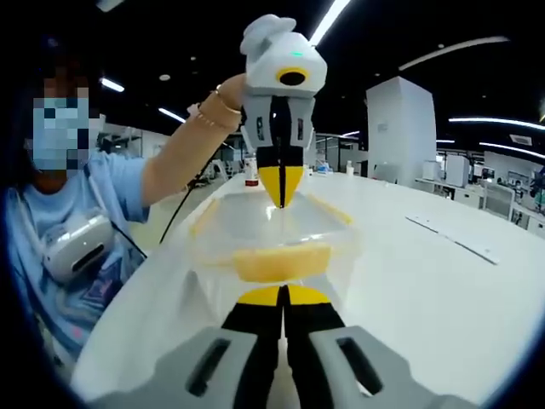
> Has the spot at pixel 375,111 got more than 150 cm of space between it and the camera? Reply YES or NO.
YES
> Determine whether the spot at pixel 194,275 is located at a distance greater than 13 cm from the camera. Reply YES or NO.
YES
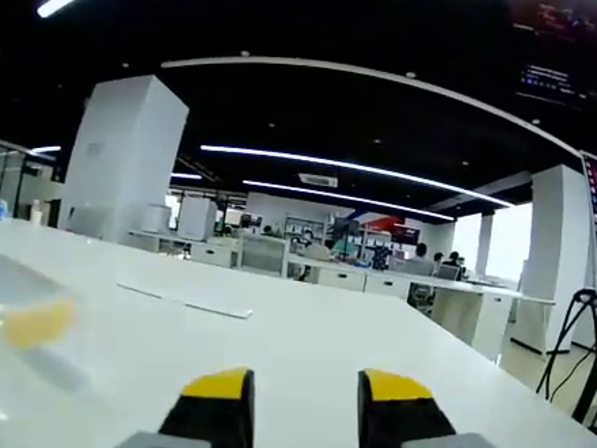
> Has the spot at pixel 529,355 got more than 400 cm of space between it and the camera? Reply YES or NO.
NO
> Determine whether the spot at pixel 447,334 is located at a distance greater than 100 cm from the camera. Reply YES or NO.
NO
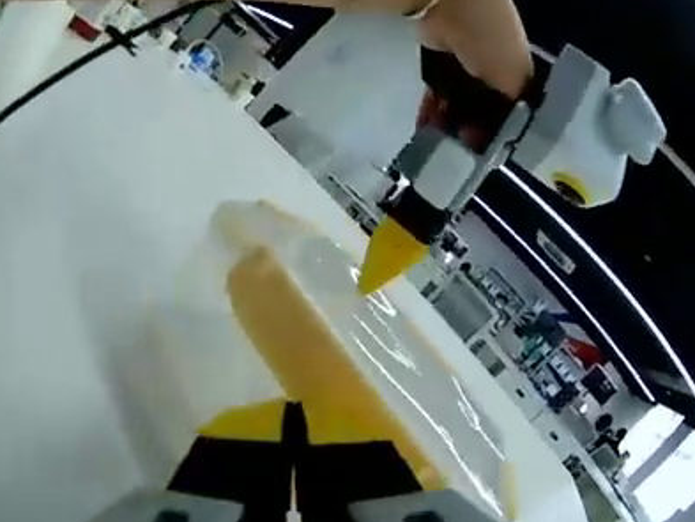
> Has the spot at pixel 214,314 got more than 60 cm of space between it and the camera? Reply YES or NO.
NO
> Determine whether the spot at pixel 195,519 is located at a distance greater than 10 cm from the camera. Reply YES or NO.
NO
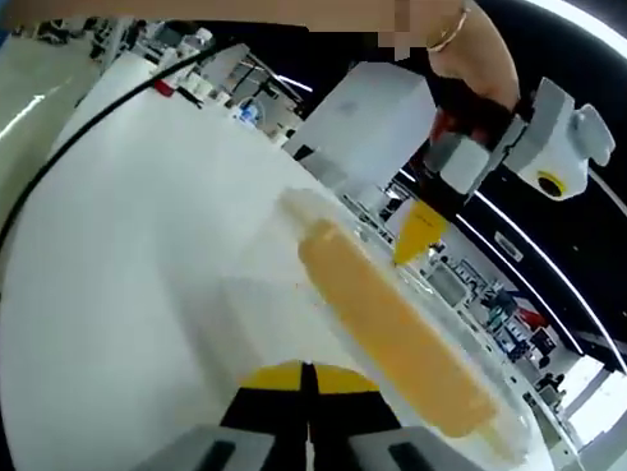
> Has the spot at pixel 148,347 got more than 7 cm of space between it and the camera? Reply YES or NO.
YES
> Determine whether the spot at pixel 362,106 is located at a distance greater than 700 cm from the camera. Reply YES or NO.
NO
